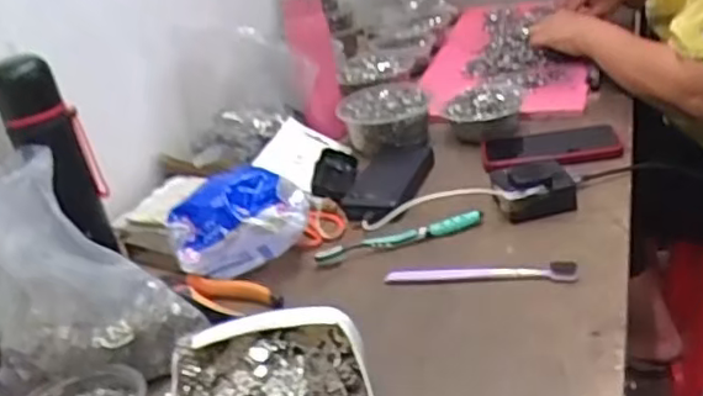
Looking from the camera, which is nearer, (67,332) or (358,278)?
(67,332)

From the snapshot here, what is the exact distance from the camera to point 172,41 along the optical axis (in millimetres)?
1015

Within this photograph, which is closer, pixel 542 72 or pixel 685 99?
pixel 685 99

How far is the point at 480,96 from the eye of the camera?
0.96 metres

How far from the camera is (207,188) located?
0.76 m

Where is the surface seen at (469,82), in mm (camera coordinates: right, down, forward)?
(187, -184, 1162)

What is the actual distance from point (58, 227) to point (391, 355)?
1.013ft

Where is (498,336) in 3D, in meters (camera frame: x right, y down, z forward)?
(0.127, 0.119, 0.634)

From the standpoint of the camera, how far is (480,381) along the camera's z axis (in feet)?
1.94

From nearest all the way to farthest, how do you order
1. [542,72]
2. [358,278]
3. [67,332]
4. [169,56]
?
1. [67,332]
2. [358,278]
3. [169,56]
4. [542,72]

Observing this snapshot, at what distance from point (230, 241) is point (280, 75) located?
1.244 feet

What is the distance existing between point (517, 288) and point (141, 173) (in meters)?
0.64

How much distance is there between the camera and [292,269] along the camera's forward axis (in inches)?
30.85

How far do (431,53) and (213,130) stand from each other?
1.457ft

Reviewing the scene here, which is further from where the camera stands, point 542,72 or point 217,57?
point 542,72

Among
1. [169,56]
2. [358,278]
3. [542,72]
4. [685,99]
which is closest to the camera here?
[358,278]

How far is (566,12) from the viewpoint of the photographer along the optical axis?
1171 millimetres

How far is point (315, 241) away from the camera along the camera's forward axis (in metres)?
0.82

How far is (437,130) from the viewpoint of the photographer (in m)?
0.97

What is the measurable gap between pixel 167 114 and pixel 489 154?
0.47 meters

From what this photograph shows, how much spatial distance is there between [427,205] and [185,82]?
1.456 feet

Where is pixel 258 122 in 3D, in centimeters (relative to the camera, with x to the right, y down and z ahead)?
(-13.0, -10.5, 102.8)

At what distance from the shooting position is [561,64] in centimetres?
112.2
